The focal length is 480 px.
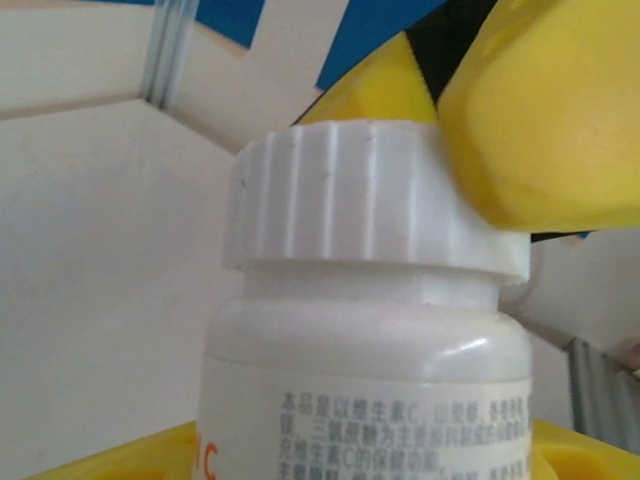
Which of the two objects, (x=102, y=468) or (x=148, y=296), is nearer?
(x=102, y=468)

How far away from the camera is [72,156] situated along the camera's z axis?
0.540 m

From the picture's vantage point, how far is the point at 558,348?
2.193 feet

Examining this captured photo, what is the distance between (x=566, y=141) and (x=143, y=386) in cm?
35.0

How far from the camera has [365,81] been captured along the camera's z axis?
0.104 meters

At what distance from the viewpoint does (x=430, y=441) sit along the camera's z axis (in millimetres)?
47

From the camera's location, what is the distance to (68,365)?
33.3cm

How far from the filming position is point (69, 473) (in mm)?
65

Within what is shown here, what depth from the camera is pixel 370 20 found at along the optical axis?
62.3 cm

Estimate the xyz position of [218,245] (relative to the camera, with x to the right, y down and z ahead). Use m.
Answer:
(-0.107, 0.006, 0.512)

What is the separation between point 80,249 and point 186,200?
5.88 inches

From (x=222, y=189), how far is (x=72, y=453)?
37.6 centimetres

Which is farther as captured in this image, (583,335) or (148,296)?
(583,335)

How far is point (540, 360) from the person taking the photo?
57.0 cm

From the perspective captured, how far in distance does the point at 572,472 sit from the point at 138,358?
346 millimetres

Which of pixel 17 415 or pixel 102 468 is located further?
pixel 17 415

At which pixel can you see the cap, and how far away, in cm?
(349, 196), 5.3 cm

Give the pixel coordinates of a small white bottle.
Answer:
[361, 403]

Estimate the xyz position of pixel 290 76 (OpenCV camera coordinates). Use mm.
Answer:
(-42, -233, 690)
